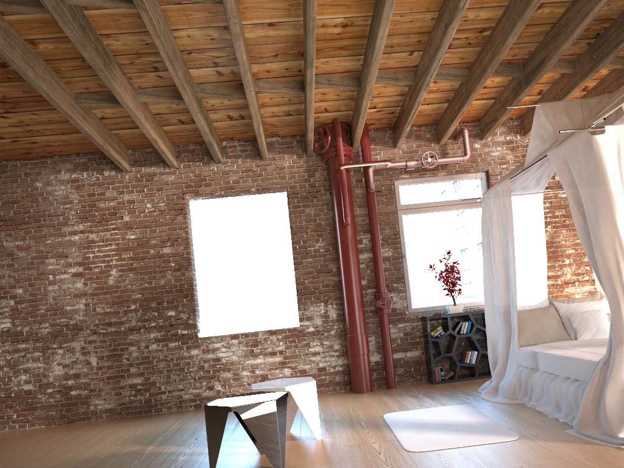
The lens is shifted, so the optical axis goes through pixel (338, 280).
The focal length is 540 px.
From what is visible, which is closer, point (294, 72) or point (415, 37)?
point (415, 37)

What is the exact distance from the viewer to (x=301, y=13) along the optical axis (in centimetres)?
441

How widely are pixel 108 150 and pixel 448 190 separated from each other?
4.25 metres

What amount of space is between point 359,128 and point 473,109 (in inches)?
62.5

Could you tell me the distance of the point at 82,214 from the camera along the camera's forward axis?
22.4 feet

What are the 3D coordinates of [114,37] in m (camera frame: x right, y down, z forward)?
(-1.87, -2.02, 4.46)

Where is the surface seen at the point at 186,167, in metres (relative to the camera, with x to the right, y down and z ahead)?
(-1.97, -1.46, 6.93)

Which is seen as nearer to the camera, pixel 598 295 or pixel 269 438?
pixel 269 438

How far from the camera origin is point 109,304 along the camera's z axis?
267 inches

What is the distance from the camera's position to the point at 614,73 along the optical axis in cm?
608

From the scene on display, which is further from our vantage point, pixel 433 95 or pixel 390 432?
pixel 433 95

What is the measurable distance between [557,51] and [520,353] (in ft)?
9.42

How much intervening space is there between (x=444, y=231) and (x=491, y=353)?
2.04m

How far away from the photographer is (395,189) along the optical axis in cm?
716

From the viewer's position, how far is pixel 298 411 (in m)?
5.83

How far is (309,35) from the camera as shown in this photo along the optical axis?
14.0ft

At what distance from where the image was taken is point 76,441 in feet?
18.0

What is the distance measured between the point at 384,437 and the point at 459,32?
369cm

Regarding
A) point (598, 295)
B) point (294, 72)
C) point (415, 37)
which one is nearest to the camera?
point (415, 37)

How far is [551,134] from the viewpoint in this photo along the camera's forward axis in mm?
4935

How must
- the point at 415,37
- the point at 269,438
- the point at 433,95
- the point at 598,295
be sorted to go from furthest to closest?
the point at 433,95, the point at 598,295, the point at 415,37, the point at 269,438

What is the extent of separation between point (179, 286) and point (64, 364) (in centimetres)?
169

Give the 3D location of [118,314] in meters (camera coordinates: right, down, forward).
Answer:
(-2.77, 0.43, 6.77)
